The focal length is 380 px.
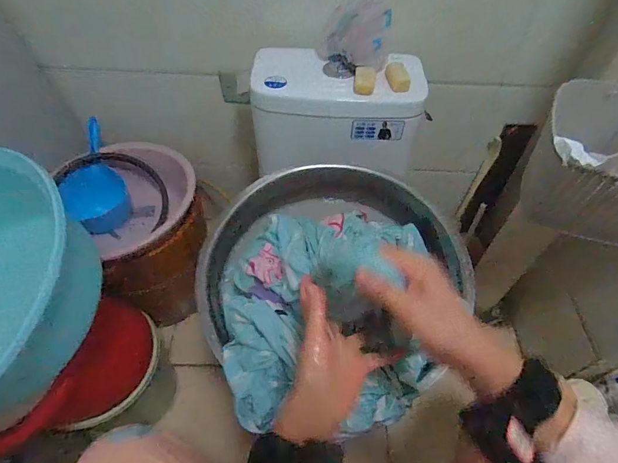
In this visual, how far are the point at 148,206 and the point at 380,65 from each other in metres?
0.678

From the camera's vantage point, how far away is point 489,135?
1.093 meters

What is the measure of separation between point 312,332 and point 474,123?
0.977 m

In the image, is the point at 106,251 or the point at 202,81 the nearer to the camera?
the point at 106,251

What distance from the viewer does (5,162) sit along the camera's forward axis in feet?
2.506

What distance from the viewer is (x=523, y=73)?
36.56 inches

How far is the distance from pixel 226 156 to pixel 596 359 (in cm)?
118.4

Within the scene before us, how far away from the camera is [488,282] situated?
49.10 inches

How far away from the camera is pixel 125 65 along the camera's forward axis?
104.1 cm

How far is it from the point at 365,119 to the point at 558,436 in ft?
2.050

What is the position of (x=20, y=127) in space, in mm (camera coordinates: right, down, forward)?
(-693, -251, 952)

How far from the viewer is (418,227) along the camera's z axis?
757 millimetres

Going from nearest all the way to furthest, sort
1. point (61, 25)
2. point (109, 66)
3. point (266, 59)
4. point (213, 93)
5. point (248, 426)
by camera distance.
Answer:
point (248, 426) → point (266, 59) → point (61, 25) → point (109, 66) → point (213, 93)

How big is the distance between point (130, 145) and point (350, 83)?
56.9 centimetres

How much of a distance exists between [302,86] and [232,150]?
0.536 meters

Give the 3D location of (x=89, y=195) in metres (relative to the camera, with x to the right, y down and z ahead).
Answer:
(-0.517, -0.086, 0.932)

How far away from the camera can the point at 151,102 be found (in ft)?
3.660

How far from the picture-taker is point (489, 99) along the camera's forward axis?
104.1cm

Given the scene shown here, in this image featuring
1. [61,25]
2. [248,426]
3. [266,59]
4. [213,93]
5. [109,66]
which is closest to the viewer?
[248,426]

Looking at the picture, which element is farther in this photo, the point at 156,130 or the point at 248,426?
the point at 156,130

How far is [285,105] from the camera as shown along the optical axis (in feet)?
2.550

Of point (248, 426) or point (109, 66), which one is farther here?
point (109, 66)

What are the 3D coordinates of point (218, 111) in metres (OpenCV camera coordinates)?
(-0.278, -0.371, 1.181)
